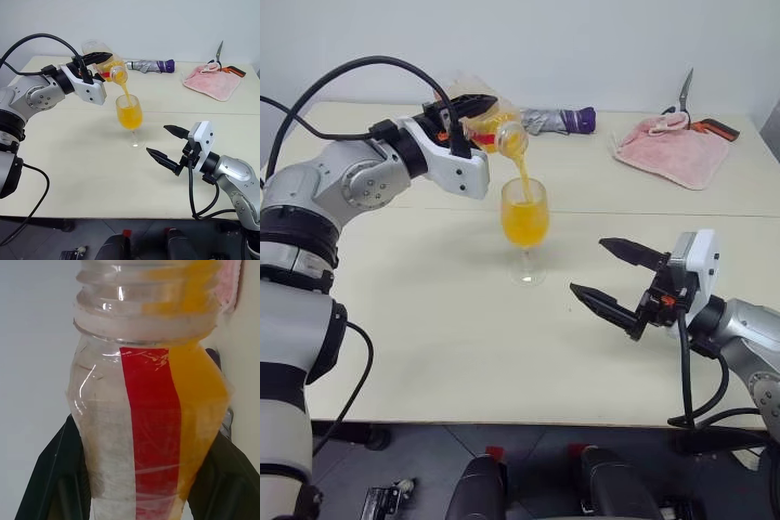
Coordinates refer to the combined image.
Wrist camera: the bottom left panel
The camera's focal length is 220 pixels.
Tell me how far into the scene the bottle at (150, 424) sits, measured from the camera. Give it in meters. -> Roughly 0.057 meters from the viewpoint.
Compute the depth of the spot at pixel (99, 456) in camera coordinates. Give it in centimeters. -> Maybe 6.4 centimeters.
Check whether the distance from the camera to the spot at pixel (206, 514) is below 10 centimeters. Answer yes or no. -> Yes
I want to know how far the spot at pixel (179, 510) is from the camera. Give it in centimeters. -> It's roughly 7.7 centimeters from the lens.
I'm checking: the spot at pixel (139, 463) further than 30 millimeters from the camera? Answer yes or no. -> Yes
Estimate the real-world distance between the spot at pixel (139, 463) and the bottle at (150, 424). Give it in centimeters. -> Around 1.4 centimeters, point to point.
